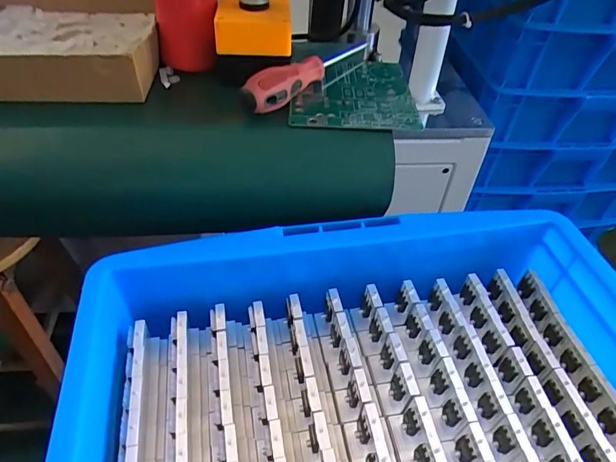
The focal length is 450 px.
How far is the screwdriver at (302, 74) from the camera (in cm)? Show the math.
Opposite edges: (242, 100), (366, 46)
Physical span parallel to the image plane ≈ 13.6 cm
Span in the image = √((366 - 242)² + (100 - 46)²) = 135 px
Distance = focal length × physical span / span in the image = 450 × 13.6 / 135 = 45.3 cm
